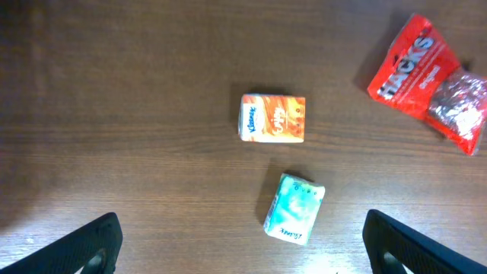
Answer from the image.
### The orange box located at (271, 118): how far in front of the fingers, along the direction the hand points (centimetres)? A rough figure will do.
It's 20 cm.

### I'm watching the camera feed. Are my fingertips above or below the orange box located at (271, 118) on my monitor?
In the photo, the fingertips are below the orange box located at (271, 118).

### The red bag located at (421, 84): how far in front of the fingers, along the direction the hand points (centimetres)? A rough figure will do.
It's 23 cm.

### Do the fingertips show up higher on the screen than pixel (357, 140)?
No.

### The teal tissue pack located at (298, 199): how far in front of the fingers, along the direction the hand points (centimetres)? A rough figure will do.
It's 16 cm.

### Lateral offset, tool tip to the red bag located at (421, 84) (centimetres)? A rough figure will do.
22 cm right, roughly.

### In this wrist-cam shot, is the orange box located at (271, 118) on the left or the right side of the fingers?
Right for the orange box located at (271, 118).

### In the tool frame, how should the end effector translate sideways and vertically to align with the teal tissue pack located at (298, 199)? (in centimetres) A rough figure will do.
You'd move 7 cm right and 12 cm down.

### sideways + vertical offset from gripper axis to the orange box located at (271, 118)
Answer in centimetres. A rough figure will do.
Shift 3 cm right and 4 cm down.

